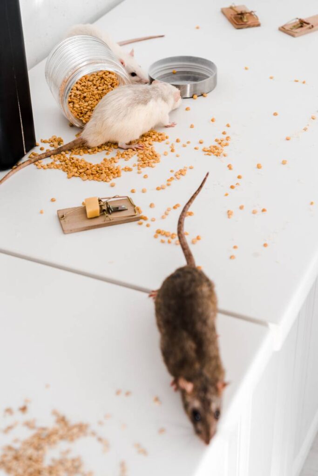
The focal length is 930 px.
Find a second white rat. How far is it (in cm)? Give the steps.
Position in the image: (131, 113)
Edges: (81, 136), (179, 91)
Span in the image = √((179 - 81)² + (136 - 91)²) = 108 px
Real span ≈ 14.2 cm
Distance = focal length × real span / span in the image = 930 × 14.2 / 108 = 122.3 cm
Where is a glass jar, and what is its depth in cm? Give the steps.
Position in the image: (77, 67)
Edges: (51, 91), (106, 45)
Span in the image = √((106 - 51)² + (91 - 45)²) = 72 px
Real span ≈ 9.7 cm
Distance = focal length × real span / span in the image = 930 × 9.7 / 72 = 125.3 cm
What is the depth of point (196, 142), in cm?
124.0
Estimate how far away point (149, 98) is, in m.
1.233
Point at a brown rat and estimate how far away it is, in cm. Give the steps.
Position in the image: (192, 338)
Edges: (205, 176), (207, 443)
Span in the image = √((207 - 205)² + (443 - 176)²) = 267 px
Real span ≈ 25.8 cm
Distance = focal length × real span / span in the image = 930 × 25.8 / 267 = 89.9 cm
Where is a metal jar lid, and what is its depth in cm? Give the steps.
Position in the image: (186, 74)
Edges: (149, 68), (216, 79)
Span in the image = √((216 - 149)² + (79 - 68)²) = 68 px
Real span ≈ 10.3 cm
Distance = focal length × real span / span in the image = 930 × 10.3 / 68 = 140.9 cm
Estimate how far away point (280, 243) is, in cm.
106.4
